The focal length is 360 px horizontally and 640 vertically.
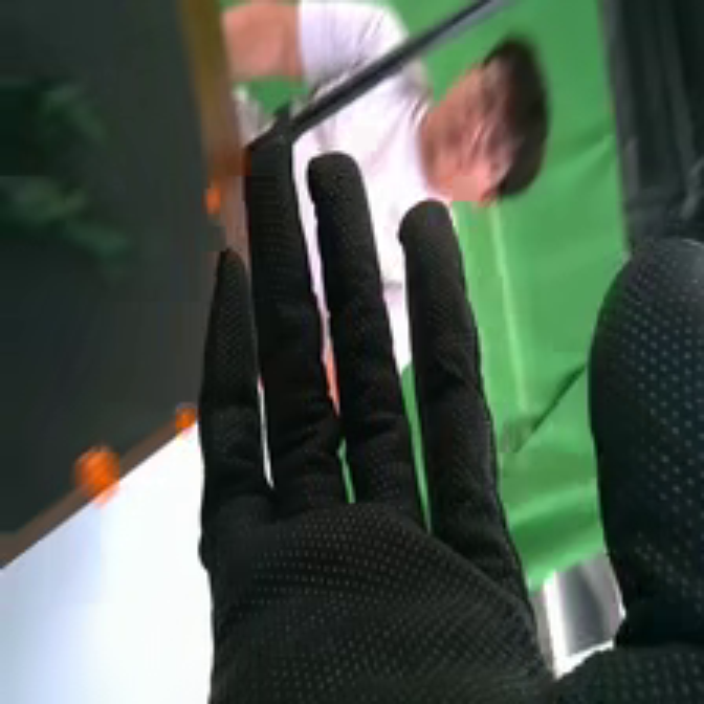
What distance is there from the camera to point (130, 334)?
25.0cm

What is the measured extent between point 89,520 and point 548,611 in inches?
168.51

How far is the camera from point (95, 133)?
248 mm

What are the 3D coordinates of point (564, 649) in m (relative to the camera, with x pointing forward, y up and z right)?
(3.593, -1.721, 2.130)

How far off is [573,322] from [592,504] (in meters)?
0.44

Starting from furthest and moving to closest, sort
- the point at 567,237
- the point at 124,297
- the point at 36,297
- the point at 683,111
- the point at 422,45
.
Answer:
the point at 683,111 → the point at 567,237 → the point at 422,45 → the point at 124,297 → the point at 36,297

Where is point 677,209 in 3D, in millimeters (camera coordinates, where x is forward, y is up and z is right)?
(2237, 503, 2045)

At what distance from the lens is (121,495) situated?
8.79 inches

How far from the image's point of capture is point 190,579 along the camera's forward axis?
274 mm

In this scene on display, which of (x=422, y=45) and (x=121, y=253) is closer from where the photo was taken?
(x=121, y=253)

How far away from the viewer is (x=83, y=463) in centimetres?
20.2

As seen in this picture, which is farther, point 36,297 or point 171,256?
point 171,256

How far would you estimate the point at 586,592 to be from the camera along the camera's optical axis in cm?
354.4

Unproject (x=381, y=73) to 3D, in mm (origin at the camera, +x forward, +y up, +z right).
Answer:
(522, 229, 39)

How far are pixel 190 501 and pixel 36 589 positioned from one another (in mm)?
119

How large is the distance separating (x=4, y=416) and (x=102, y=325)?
6.7 centimetres

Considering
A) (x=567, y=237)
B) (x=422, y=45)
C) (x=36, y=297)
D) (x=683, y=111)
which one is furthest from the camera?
(x=683, y=111)

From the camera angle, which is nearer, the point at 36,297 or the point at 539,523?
the point at 36,297

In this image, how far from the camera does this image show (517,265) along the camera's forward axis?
144.1cm

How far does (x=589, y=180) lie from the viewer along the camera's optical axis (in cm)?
138.3

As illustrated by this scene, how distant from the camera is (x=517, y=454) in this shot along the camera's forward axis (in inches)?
59.21

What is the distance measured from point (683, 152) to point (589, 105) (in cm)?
134.8

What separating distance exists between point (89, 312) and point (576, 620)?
14.462ft
